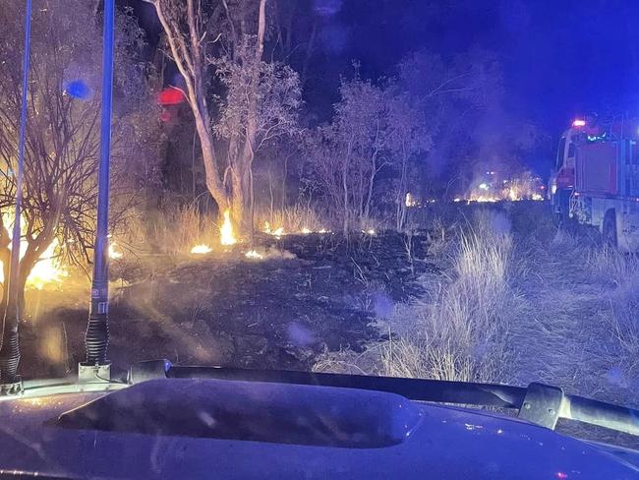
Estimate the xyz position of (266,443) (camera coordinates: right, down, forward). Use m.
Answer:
(-0.16, 0.60, 2.16)

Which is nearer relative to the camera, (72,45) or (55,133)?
(55,133)

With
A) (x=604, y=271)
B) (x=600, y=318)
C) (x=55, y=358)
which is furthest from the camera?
(x=604, y=271)

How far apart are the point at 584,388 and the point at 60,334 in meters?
5.99

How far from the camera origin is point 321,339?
8.85 m

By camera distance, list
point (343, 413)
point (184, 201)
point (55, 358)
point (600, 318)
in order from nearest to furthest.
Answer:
point (343, 413) < point (55, 358) < point (600, 318) < point (184, 201)

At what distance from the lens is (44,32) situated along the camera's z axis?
9719 mm

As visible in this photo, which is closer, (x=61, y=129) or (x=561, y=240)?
(x=61, y=129)

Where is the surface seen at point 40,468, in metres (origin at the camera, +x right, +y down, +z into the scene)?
(-0.78, 0.64, 2.04)

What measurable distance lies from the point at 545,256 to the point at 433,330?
7.47 m

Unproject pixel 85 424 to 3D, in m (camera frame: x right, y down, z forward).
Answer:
(-0.75, 0.59, 2.32)

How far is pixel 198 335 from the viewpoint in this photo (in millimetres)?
8914

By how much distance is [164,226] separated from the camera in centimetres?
1692

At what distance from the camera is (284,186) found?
22.6m

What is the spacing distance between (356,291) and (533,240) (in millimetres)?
6964

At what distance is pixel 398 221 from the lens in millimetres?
20578

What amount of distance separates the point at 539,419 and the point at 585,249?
12.3 m

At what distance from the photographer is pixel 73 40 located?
1073 cm

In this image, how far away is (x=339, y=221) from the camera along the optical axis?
66.8 feet

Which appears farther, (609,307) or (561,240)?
(561,240)

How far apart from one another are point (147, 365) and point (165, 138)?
16586 mm

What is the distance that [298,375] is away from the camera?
4164 millimetres

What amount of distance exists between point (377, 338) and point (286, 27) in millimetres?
15237
